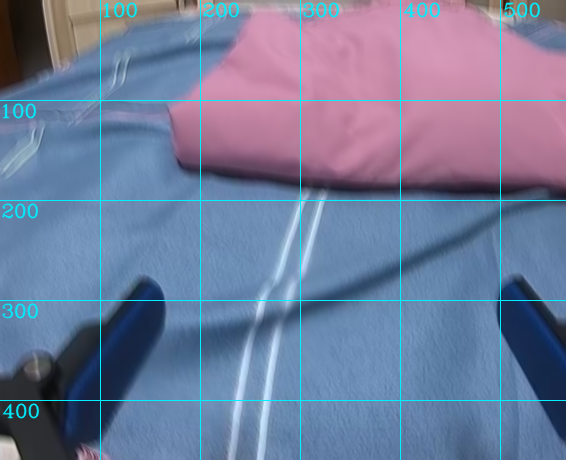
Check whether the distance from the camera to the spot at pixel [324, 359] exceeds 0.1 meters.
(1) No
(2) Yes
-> 2
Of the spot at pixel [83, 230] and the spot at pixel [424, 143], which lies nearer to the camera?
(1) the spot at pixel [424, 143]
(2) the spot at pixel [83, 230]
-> 2
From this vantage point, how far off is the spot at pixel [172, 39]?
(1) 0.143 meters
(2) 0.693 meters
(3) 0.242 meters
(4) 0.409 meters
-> 2
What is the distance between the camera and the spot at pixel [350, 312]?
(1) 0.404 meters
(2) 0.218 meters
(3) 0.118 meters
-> 2
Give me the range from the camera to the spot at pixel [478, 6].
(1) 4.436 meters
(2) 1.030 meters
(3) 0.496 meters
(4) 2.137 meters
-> 2
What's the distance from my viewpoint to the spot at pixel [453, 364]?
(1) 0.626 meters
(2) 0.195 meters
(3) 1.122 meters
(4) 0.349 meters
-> 2
